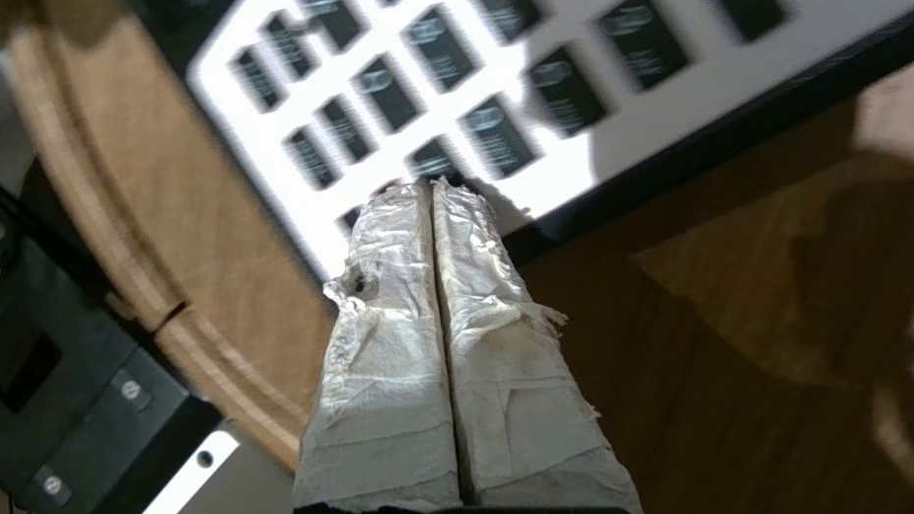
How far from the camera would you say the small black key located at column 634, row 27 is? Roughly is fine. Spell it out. ten centimetres
